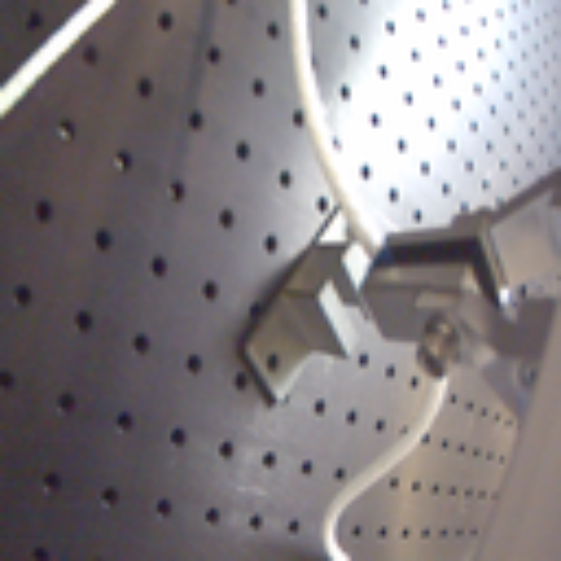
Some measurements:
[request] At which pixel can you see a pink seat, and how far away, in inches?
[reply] No pink seat visible.
